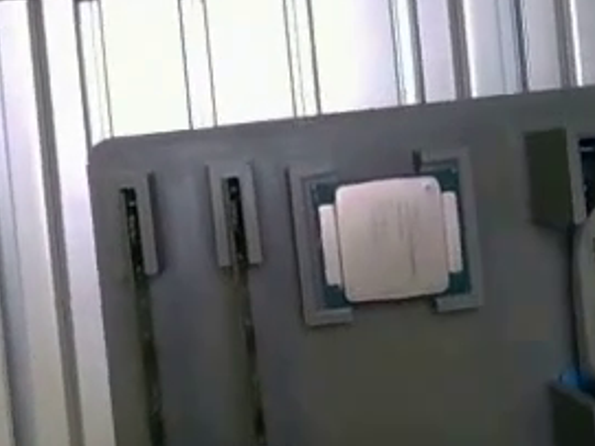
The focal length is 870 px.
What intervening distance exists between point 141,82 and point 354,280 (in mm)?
109

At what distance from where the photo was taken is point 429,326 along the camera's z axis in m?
0.328

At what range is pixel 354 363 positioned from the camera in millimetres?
325

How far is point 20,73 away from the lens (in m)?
0.320

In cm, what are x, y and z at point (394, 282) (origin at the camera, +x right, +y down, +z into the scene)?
(3.3, 2.1, 31.3)

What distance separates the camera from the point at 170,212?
0.318 metres

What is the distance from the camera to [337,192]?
309mm

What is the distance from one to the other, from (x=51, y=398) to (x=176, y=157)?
104 mm

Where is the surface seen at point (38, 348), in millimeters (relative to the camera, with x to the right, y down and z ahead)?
(-99, 48, 323)

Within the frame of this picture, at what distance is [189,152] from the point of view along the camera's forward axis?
1.043ft

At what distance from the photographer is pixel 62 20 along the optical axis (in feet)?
1.053

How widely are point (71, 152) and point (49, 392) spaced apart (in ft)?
0.303

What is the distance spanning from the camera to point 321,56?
1.082 ft

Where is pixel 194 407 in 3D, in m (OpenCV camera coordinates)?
(-0.039, 0.069, 0.320)

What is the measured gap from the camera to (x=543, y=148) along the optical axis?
311mm

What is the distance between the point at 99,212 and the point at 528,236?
159 millimetres

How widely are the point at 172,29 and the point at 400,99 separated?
0.091m

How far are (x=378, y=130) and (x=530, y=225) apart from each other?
0.066 metres
